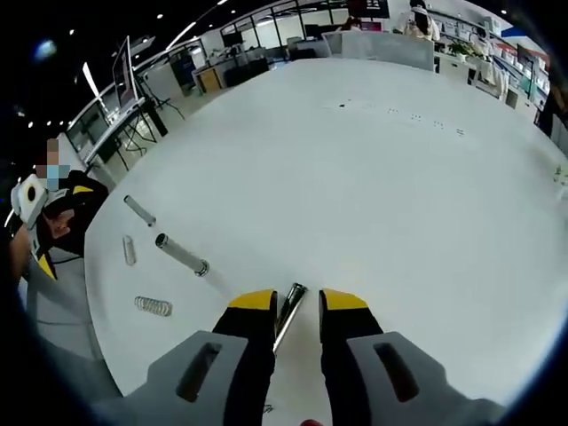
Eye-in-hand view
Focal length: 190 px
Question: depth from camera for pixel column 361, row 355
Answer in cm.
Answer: 4.8

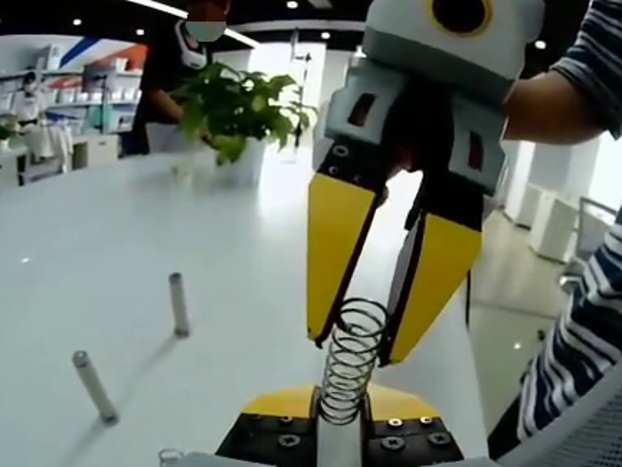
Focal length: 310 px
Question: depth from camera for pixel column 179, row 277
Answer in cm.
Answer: 22.6

